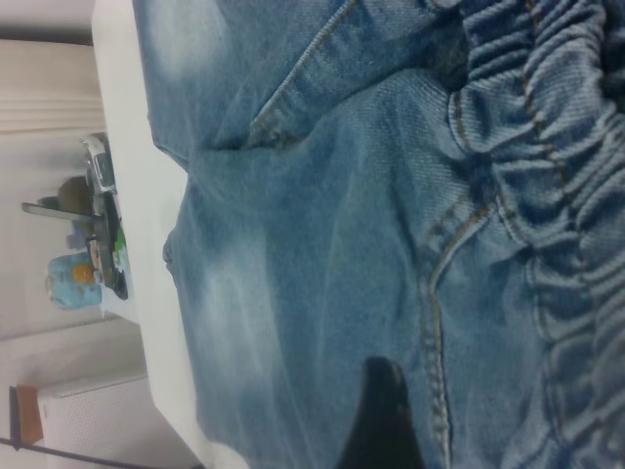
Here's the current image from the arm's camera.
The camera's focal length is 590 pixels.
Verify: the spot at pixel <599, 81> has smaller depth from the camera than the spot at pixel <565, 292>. yep
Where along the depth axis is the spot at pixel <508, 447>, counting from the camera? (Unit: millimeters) 175
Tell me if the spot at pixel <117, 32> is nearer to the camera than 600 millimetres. nope
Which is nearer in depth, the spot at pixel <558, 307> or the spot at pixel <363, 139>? spot at pixel <558, 307>
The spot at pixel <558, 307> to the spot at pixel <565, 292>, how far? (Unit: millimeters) 5
